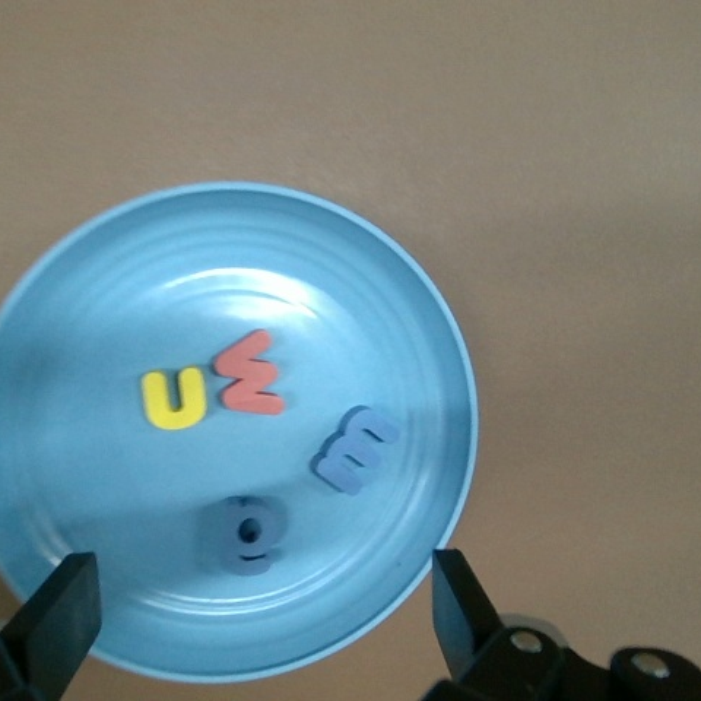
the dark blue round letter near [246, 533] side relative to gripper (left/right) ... left
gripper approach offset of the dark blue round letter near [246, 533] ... 3.0 inches
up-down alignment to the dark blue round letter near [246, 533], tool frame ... 1.0 inches down
